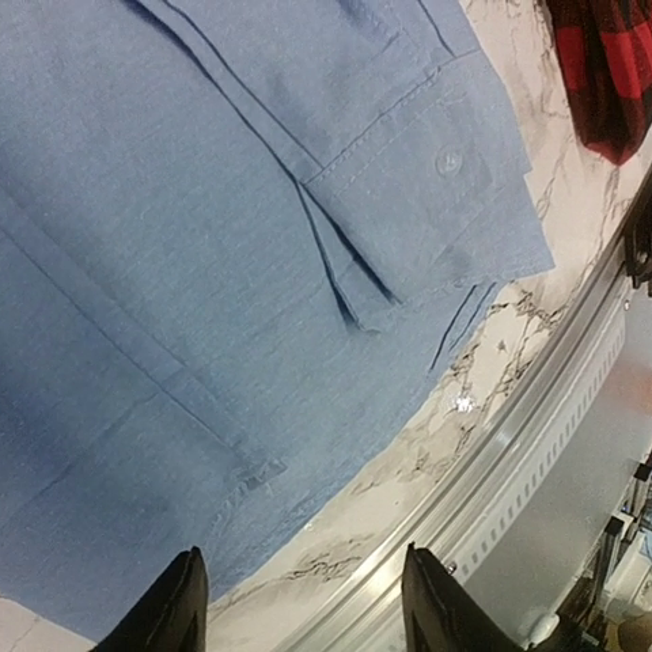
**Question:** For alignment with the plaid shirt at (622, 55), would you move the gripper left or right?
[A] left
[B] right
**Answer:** B

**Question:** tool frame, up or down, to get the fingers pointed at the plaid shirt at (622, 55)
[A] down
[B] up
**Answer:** B

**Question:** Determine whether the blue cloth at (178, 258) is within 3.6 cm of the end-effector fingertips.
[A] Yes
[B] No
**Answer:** B

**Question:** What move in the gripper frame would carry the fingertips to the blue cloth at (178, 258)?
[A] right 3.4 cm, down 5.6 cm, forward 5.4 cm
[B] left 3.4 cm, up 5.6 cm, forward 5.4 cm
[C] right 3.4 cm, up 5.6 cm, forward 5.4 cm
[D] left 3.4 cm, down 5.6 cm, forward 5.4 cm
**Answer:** B

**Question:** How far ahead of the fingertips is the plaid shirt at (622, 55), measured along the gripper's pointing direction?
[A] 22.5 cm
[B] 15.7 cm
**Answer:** B

